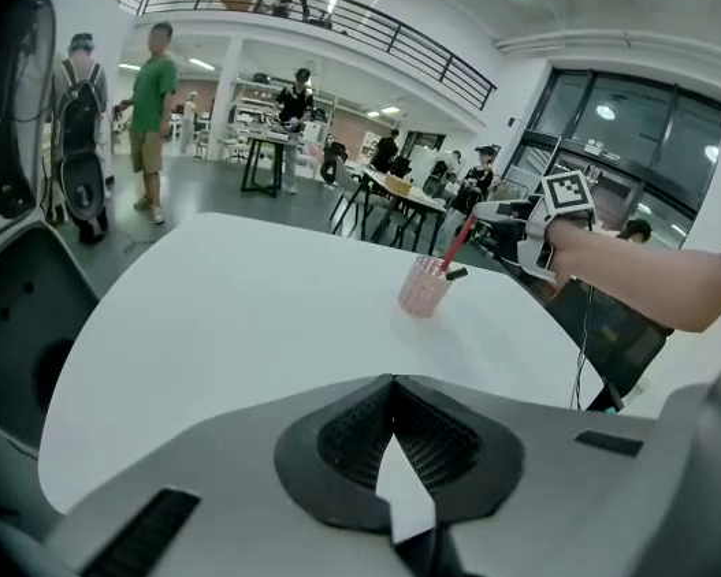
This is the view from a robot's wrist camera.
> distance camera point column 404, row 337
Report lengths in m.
about 0.35 metres
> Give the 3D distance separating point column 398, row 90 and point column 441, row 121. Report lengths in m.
about 1.42 metres
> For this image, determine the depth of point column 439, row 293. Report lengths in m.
about 0.37 metres
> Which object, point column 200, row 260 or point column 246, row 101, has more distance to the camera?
point column 246, row 101
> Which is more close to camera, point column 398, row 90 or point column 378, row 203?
point column 378, row 203
